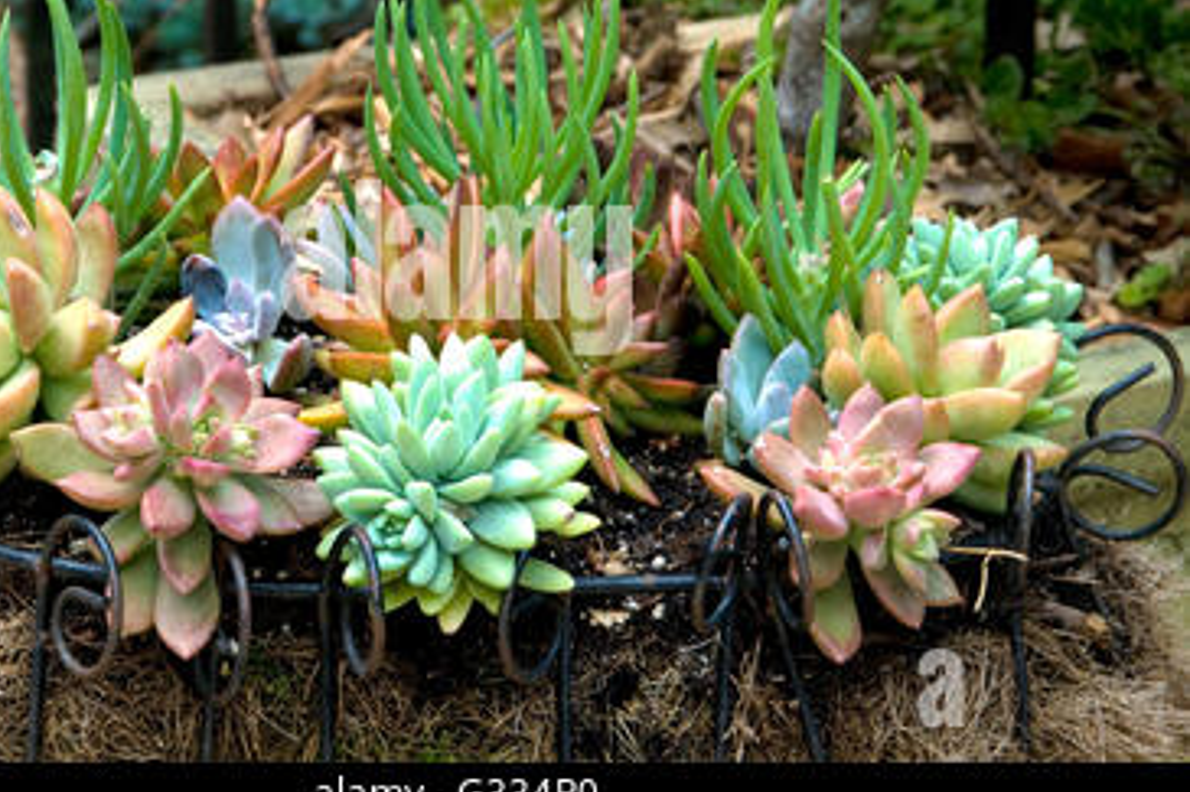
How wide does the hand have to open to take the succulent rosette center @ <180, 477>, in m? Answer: 0.12 m
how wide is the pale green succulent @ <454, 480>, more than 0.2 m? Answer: No
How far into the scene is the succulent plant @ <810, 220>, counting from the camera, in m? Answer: 1.32 m
